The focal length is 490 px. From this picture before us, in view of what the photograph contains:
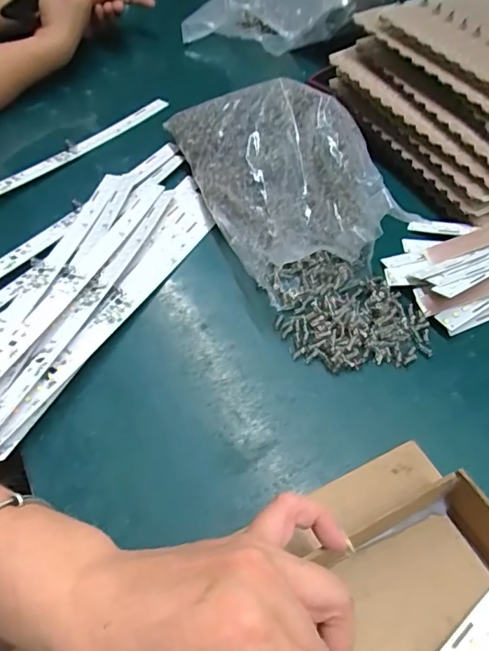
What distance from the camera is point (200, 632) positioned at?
174mm

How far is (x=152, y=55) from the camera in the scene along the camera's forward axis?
26.77 inches

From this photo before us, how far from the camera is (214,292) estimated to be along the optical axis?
1.305 ft

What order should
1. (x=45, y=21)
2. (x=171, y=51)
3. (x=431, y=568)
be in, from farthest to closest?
(x=171, y=51) → (x=45, y=21) → (x=431, y=568)

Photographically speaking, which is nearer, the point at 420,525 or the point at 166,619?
the point at 166,619

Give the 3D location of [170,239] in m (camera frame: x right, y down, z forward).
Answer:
(-0.065, -0.077, 0.433)

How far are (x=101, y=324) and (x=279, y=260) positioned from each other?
14.1 cm

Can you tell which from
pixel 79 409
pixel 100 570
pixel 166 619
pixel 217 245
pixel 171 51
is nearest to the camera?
pixel 166 619

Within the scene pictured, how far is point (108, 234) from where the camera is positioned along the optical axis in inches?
16.72

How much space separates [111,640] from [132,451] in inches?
5.37

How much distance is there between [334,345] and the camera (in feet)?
1.167

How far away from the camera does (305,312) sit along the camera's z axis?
378 mm

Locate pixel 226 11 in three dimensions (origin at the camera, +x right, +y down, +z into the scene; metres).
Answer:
(-0.024, -0.427, 0.665)

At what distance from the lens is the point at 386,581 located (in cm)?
26.3

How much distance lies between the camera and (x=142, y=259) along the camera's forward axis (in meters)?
0.408

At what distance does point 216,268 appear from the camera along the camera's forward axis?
0.414 m

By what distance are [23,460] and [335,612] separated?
205mm

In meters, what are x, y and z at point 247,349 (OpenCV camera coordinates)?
(0.002, 0.018, 0.365)

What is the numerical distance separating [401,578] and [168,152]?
0.443 metres

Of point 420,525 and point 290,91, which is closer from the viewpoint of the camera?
point 420,525

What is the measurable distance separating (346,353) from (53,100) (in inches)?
18.77

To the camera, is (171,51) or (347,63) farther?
(171,51)

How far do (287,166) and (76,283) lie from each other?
0.682 ft
